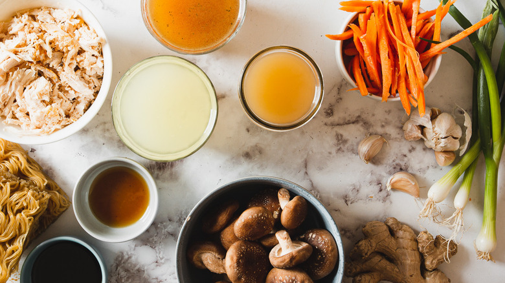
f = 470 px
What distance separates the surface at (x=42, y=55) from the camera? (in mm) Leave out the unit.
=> 407
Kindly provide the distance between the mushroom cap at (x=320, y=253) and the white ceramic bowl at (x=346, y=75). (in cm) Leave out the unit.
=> 16.0
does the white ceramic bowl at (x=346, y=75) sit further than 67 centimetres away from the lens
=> nope
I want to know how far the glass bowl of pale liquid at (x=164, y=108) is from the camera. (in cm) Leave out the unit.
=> 40.6
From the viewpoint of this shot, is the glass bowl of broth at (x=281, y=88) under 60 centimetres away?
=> yep
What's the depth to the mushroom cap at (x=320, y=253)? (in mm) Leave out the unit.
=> 395
